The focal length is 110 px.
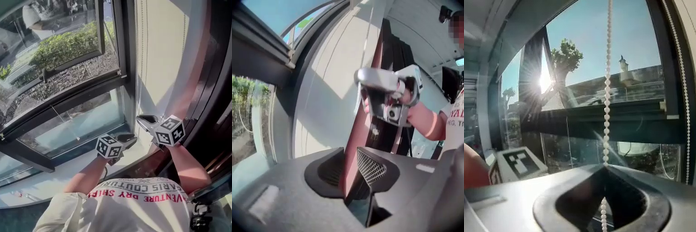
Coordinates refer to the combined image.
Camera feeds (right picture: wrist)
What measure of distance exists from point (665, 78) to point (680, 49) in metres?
0.089

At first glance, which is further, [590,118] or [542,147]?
[542,147]

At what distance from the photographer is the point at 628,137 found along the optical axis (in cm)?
33.7

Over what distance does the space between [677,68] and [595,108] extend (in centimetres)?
29.8

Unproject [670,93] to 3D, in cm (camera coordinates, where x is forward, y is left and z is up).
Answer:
(23.0, -23.6, 5.9)

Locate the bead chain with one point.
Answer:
[608, 71]

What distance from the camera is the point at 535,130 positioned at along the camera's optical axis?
0.759 m

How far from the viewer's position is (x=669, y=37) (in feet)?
0.672

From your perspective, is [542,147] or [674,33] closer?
[674,33]

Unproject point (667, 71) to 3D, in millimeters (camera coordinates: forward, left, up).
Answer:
(229, -228, 120)

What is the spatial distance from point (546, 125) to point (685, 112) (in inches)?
25.20

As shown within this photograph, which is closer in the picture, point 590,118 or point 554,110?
point 590,118

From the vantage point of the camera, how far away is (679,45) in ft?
0.592

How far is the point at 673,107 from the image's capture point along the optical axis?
227 millimetres

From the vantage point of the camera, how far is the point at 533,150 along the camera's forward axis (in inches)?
32.38

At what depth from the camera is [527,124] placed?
0.813 metres

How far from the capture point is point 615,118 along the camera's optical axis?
0.356 metres

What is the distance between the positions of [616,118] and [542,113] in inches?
18.49
